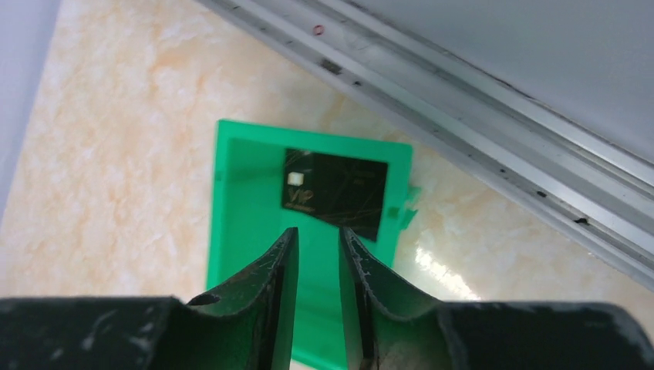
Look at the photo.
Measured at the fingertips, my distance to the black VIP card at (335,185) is 4.1in.
